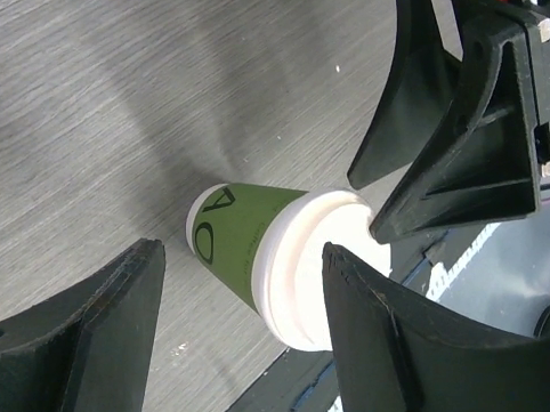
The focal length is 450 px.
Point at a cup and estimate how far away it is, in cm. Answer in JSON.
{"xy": [261, 236], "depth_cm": 22.7}
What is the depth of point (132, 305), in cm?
10.8
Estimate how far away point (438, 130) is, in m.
0.208
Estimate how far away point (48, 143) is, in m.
0.251
